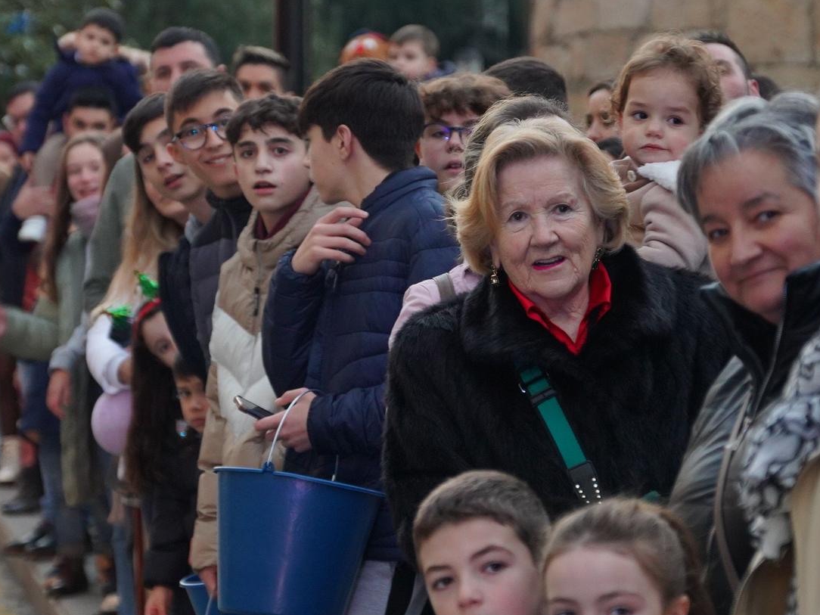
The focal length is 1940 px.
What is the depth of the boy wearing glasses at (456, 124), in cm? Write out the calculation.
Edge pixels: (501, 80), (439, 191)
Real size ≈ 37.9 cm
Size in the image = √((501 - 439)² + (191 - 80)²) = 127 px
Depth = focal length × real size / size in the image = 1940 × 37.9 / 127 = 578.9 cm
